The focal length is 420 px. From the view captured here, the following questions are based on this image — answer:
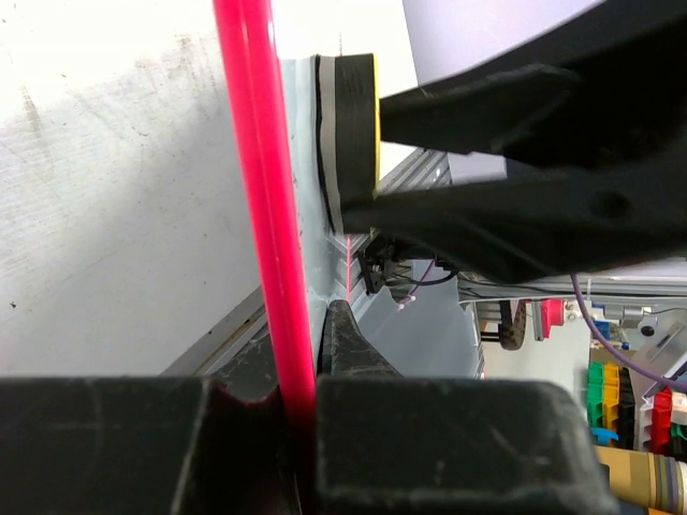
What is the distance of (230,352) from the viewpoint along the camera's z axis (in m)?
0.362

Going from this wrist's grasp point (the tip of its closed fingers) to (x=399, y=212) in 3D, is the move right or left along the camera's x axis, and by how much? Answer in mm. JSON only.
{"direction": "right", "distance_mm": 26}

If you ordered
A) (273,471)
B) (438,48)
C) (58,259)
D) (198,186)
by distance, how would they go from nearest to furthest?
(273,471) < (58,259) < (198,186) < (438,48)

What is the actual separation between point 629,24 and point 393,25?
0.587 m

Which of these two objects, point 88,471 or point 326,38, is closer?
point 88,471

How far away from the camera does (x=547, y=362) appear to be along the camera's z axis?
2646 millimetres

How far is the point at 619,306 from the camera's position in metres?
0.767

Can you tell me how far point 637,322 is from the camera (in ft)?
2.694

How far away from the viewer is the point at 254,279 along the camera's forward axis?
0.382 m

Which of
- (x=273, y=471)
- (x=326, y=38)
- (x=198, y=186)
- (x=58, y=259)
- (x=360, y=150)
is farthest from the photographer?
(x=326, y=38)

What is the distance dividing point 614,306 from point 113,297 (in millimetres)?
830

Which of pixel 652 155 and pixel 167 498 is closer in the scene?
pixel 167 498

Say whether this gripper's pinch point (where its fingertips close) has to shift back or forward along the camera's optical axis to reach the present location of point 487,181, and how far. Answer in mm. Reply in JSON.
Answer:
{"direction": "back", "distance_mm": 22}

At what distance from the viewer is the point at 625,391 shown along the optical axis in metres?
2.417

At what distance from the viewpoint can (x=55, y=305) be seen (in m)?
0.243

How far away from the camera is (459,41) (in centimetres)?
70.5

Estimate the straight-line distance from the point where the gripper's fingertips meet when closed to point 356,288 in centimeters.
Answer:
38.7

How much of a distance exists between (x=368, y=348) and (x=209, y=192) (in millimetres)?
274

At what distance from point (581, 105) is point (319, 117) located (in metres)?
0.092

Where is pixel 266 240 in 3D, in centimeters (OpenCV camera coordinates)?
(-0.9, -0.3, 5.6)

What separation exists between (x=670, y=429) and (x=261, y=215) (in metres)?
2.724

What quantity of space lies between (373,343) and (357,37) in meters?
0.402

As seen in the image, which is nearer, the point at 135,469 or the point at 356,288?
the point at 135,469

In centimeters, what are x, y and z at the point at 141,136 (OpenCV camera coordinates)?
(-13.4, -8.6, 28.8)

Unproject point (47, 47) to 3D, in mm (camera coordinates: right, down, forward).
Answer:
(-166, -123, 240)

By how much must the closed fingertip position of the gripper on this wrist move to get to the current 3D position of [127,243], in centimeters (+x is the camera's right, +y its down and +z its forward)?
(-13.4, -2.9, 13.0)

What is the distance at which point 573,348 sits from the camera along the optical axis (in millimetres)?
2668
